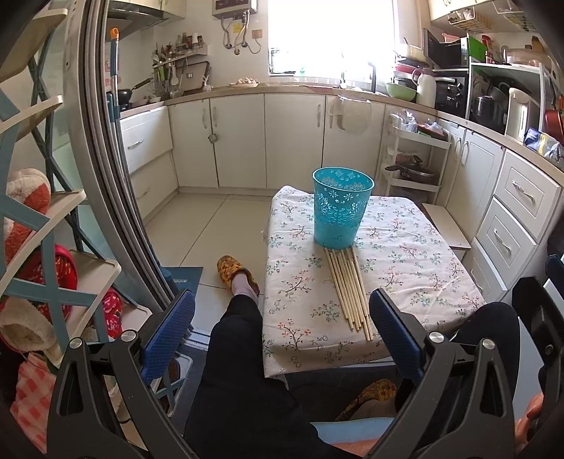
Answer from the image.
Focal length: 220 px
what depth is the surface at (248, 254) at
1088 mm.
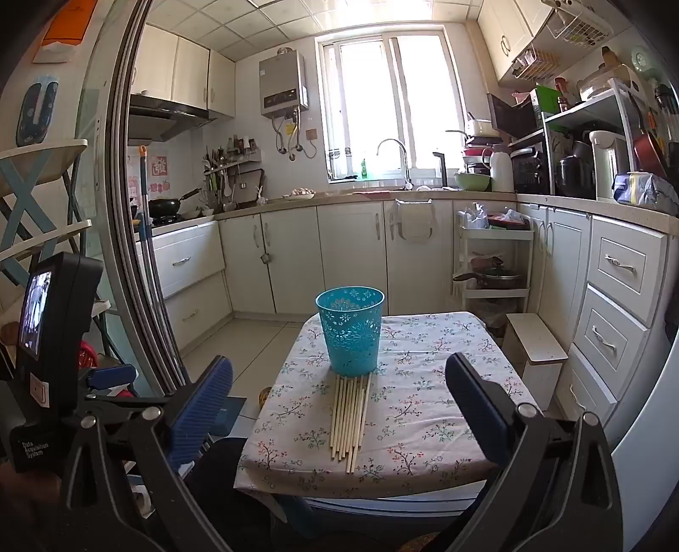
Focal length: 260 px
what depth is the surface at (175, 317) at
1248 mm.
